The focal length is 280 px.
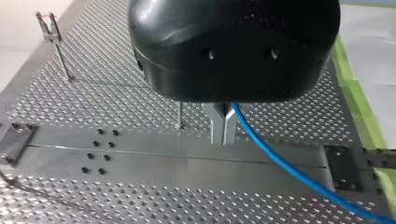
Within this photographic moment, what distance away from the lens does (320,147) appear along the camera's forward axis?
0.569 m

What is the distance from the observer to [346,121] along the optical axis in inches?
24.35

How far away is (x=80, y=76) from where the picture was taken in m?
0.687

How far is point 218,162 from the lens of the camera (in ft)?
1.758

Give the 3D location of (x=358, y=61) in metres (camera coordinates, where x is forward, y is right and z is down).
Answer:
(0.773, 0.428, -0.153)

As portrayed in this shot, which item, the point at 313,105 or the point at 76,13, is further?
the point at 76,13

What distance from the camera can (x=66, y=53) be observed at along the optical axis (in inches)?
29.31

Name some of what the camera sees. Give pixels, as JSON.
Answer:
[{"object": "blue cable", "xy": [290, 168]}]

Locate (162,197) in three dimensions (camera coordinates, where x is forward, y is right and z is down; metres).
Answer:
(0.483, -0.064, 0.135)

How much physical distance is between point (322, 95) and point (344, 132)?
11.4 cm

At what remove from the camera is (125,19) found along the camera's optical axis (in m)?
0.869

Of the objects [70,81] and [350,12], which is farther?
[350,12]

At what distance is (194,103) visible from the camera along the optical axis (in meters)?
0.638

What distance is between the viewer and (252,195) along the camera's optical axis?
1.614 feet

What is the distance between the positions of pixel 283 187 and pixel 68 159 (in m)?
0.394

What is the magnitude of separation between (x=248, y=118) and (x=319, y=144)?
150mm

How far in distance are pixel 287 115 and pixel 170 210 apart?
32.8cm

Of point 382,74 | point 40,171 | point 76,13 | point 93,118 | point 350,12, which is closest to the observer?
point 40,171
